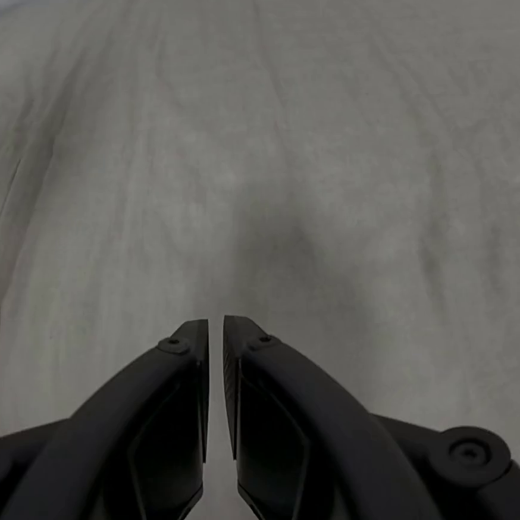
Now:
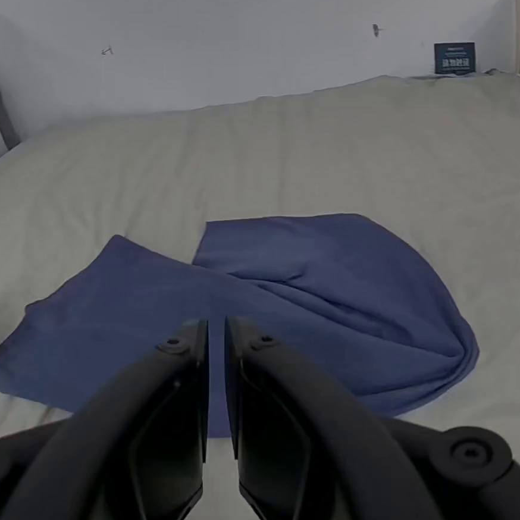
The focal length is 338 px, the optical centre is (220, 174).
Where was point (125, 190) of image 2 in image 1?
[59, 52]
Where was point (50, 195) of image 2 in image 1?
out of view
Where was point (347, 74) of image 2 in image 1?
out of view
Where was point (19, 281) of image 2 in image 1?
out of view
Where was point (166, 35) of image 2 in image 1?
out of view
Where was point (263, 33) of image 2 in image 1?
out of view
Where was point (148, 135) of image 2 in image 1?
out of view
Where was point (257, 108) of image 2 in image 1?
out of view
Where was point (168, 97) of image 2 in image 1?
out of view
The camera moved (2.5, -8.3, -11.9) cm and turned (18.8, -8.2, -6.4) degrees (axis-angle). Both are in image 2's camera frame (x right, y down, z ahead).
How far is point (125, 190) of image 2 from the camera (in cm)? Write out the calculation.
Same point in image 1: (59, 52)
Lens distortion: too large to triangulate
Depth ≈ 70.2 cm
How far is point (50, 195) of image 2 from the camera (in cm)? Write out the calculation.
Same point in image 1: out of view, so can't triangulate
Depth ≈ 74.8 cm
